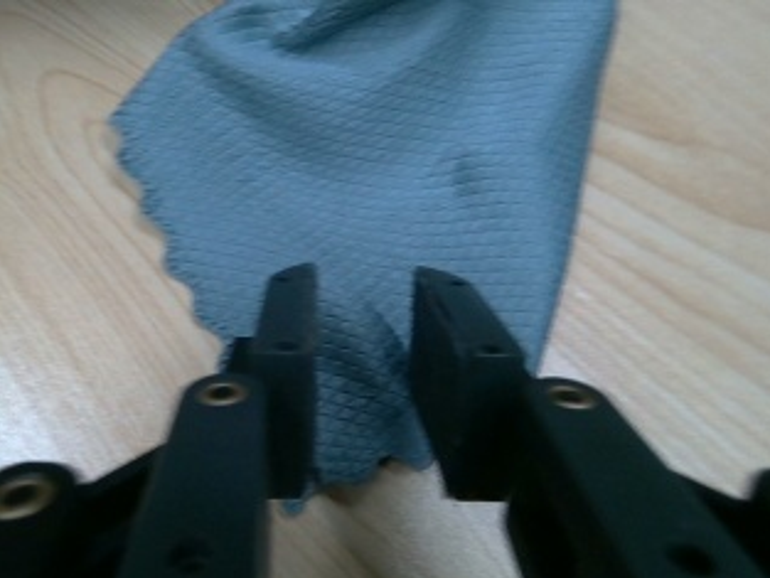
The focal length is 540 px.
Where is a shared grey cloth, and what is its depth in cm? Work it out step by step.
Position in the image: (355, 131)
Endpoints: (168, 242), (569, 242)
Apparent size = 569 - 168 = 401 px
Physical size ≈ 8.6 cm
Distance from the camera = focal length · physical size / apparent size = 540 · 8.6 / 401 = 11.6 cm
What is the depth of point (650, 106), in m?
0.153
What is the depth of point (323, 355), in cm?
9.5
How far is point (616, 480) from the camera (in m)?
0.054
